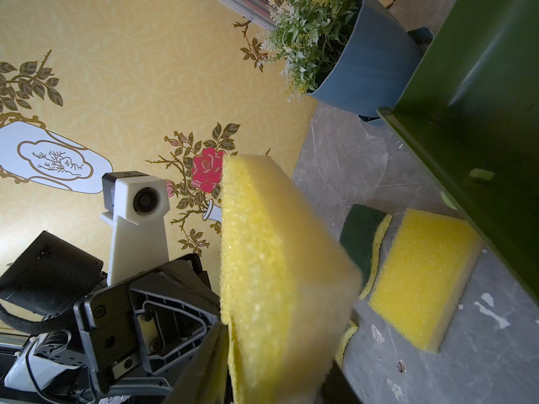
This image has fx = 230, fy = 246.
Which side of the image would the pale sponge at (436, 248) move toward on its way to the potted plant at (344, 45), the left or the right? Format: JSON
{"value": "left"}

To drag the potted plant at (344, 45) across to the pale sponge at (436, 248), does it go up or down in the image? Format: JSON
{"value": "down"}

